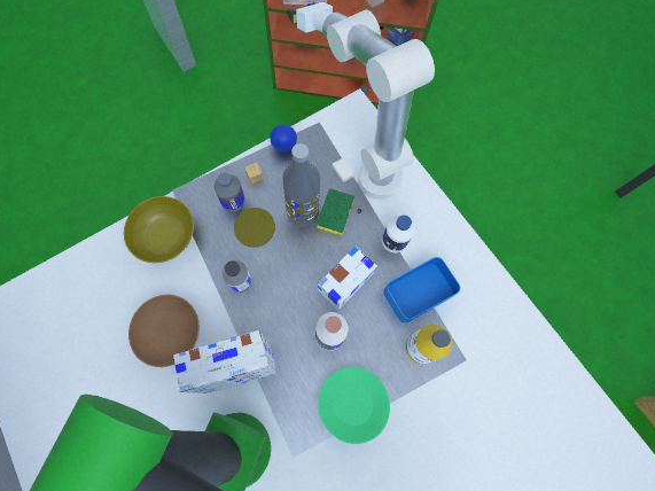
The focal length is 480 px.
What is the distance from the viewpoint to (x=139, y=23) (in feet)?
7.332

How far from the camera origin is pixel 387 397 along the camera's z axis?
1.003 metres

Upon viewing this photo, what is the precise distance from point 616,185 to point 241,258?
5.569 ft

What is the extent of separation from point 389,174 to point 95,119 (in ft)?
5.304

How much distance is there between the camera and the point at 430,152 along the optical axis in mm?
2074

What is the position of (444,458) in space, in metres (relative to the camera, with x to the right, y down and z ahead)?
(0.225, 0.412, 0.995)

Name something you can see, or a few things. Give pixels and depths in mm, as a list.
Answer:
- ball (283, 138): 1122 mm
- bin (421, 289): 1088 mm
- box (224, 364): 805 mm

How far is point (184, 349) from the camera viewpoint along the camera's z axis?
1021 millimetres

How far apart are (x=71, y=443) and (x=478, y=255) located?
2.964 feet

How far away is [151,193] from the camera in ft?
6.475

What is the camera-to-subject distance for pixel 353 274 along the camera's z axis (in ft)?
3.343

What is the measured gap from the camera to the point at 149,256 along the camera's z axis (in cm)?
107.1

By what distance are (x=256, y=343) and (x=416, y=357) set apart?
35.1cm

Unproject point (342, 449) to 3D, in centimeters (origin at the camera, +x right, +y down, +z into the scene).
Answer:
(2.7, 40.0, 99.2)

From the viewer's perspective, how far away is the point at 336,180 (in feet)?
3.814
